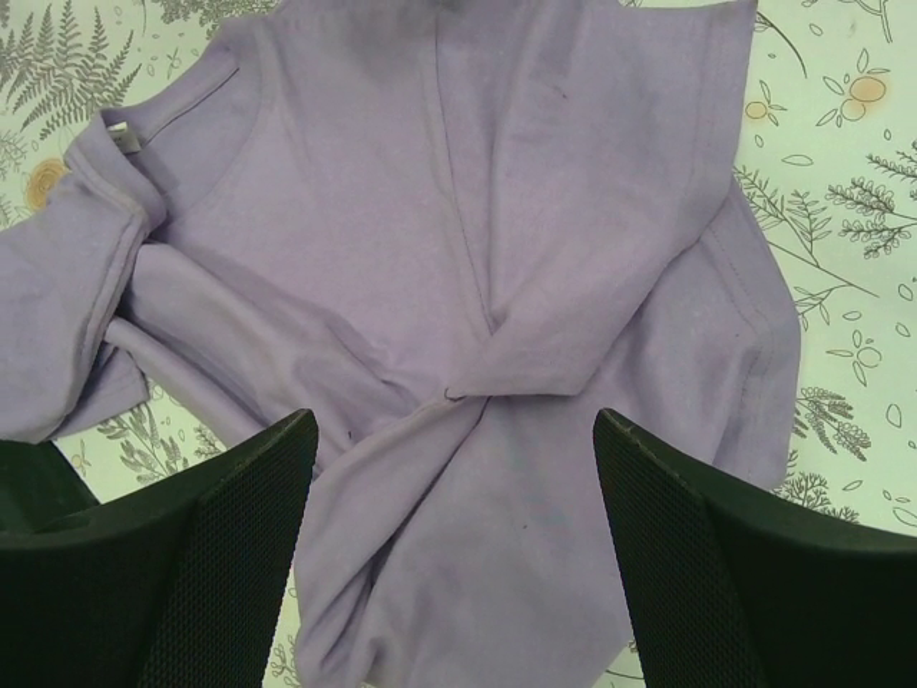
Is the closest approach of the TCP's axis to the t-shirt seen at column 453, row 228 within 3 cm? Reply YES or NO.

NO

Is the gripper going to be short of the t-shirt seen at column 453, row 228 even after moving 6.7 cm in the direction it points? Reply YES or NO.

YES

